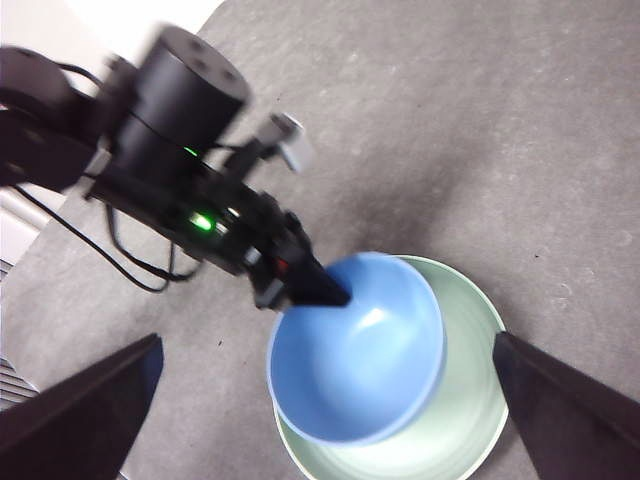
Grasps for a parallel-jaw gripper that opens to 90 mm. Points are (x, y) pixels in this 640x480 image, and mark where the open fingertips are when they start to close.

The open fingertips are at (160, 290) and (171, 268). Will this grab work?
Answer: Yes

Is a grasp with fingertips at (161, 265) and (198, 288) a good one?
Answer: No

